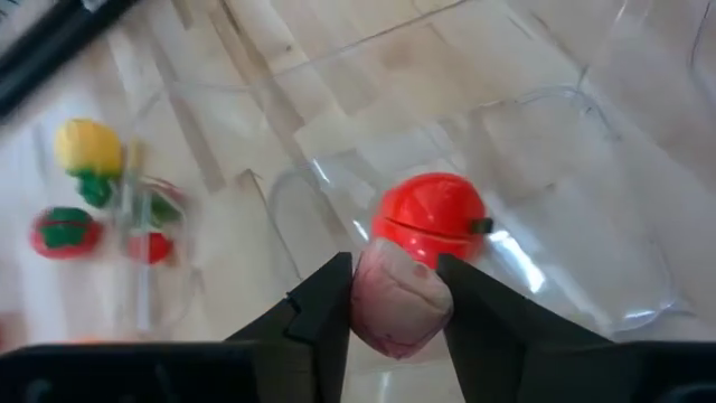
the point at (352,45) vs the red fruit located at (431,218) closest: The red fruit located at (431,218).
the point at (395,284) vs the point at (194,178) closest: The point at (395,284).
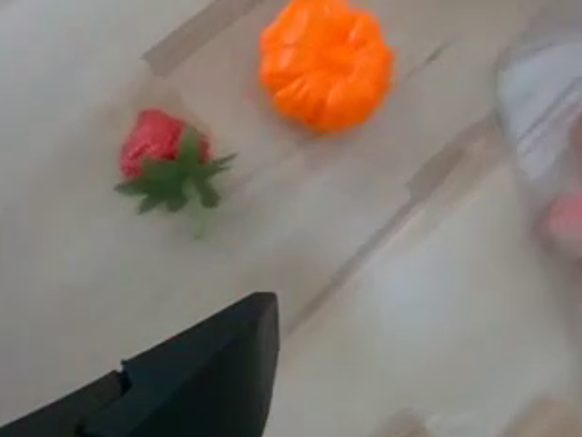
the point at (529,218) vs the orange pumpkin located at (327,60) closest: The orange pumpkin located at (327,60).
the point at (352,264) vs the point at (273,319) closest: The point at (273,319).
